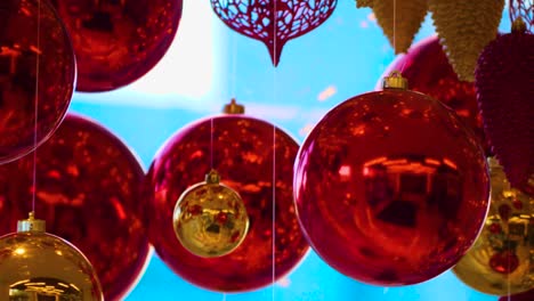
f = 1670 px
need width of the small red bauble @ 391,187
About 0.6 ft.
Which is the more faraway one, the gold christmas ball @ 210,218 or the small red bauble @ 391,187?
The gold christmas ball.
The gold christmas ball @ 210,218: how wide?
About 0.3 ft.
